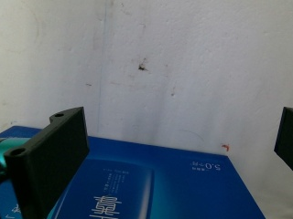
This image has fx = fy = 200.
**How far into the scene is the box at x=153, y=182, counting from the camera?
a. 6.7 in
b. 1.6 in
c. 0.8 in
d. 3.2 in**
a

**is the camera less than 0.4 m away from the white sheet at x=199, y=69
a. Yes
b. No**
a

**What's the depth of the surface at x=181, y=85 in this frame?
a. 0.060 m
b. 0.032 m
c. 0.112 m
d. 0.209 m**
d

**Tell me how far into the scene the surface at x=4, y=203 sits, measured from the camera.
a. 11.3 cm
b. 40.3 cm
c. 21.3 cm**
a

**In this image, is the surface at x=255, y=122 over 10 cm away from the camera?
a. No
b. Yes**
b

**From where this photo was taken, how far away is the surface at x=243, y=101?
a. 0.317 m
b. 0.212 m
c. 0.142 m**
b

